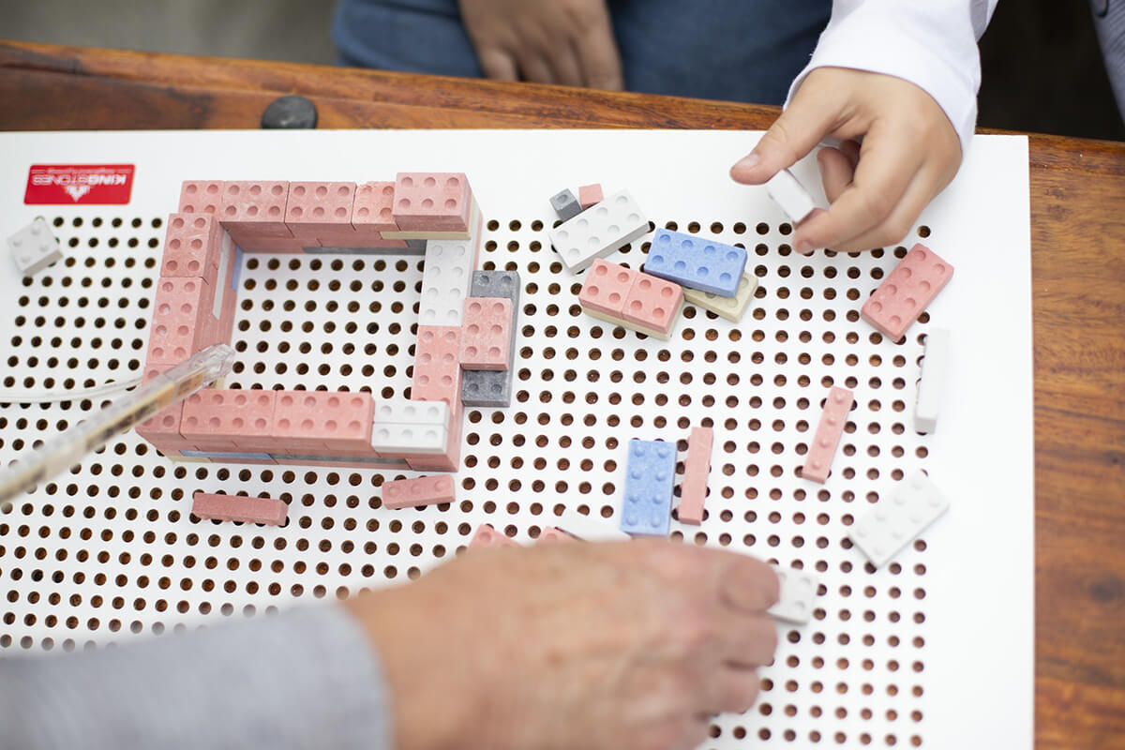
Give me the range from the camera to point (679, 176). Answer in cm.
~58.3 cm

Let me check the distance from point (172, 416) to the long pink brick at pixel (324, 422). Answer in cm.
~6.2 cm

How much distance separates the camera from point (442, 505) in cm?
~54.9 cm

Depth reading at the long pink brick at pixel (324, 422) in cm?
~53.7 cm

